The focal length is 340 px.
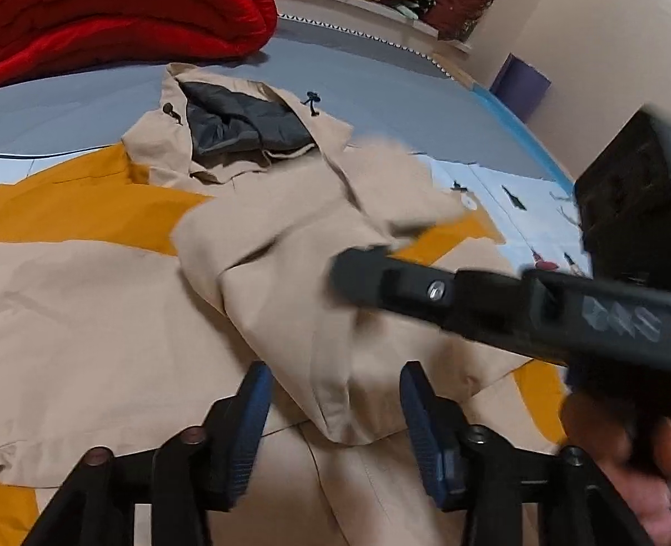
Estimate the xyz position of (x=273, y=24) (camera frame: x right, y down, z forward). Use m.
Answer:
(-0.116, -0.464, 0.508)

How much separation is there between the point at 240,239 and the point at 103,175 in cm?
21.1

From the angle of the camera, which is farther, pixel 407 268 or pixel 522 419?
pixel 522 419

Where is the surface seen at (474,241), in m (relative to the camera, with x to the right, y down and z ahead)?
(0.159, -0.037, 0.371)

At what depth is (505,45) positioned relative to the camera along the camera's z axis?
110.3 centimetres

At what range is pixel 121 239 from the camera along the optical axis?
0.23m

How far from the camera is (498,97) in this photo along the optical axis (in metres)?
1.13

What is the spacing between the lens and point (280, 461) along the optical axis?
198 mm

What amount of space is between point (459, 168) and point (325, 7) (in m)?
0.81

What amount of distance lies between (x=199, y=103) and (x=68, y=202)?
0.743ft

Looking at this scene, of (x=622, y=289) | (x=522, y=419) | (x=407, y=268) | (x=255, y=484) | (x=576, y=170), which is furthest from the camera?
(x=576, y=170)

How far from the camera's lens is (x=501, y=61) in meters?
1.15

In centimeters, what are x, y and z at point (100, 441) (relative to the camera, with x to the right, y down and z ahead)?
(-14.6, 10.3, 15.6)

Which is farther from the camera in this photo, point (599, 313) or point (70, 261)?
point (70, 261)

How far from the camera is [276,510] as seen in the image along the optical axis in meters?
0.18

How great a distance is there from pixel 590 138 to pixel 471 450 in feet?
4.71

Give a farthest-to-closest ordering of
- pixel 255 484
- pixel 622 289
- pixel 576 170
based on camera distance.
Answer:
1. pixel 576 170
2. pixel 255 484
3. pixel 622 289

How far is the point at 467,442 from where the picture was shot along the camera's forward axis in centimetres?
7.6

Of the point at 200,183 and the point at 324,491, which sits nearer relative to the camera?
the point at 324,491

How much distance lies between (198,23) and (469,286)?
61.3cm

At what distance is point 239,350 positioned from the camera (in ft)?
0.77

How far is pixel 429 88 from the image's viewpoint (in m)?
0.86

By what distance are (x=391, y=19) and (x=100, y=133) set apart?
1125 mm
